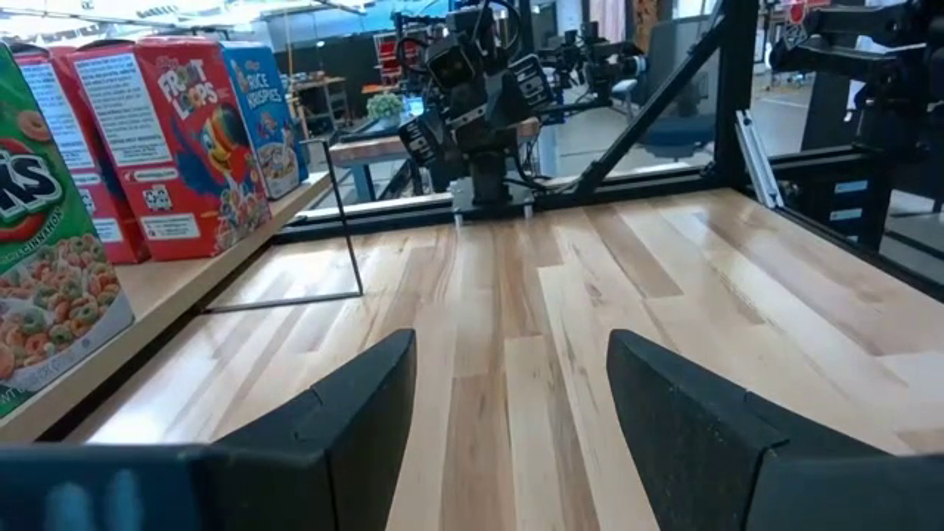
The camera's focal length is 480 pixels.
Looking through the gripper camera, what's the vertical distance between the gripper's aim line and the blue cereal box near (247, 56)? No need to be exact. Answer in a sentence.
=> In tool coordinates, the vertical delta from the gripper's pointing axis to the blue cereal box near (247, 56) is 9 cm up.
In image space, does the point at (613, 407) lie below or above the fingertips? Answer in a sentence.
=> In the photo, the point at (613, 407) is below the fingertips.
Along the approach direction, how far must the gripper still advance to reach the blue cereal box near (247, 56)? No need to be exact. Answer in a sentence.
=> Depth-wise, along the approach, the blue cereal box near (247, 56) lies in front of the fingers by 32 cm.
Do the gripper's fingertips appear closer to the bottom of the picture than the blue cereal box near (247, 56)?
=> Yes.
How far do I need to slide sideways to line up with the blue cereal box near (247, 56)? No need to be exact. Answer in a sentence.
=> The lateral offset of the blue cereal box near (247, 56) from the gripper fingertips is 20 cm to the left.
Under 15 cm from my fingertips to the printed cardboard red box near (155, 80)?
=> No.
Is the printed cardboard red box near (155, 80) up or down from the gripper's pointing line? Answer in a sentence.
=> In the gripper frame, the vertical direction toward the printed cardboard red box near (155, 80) is up.
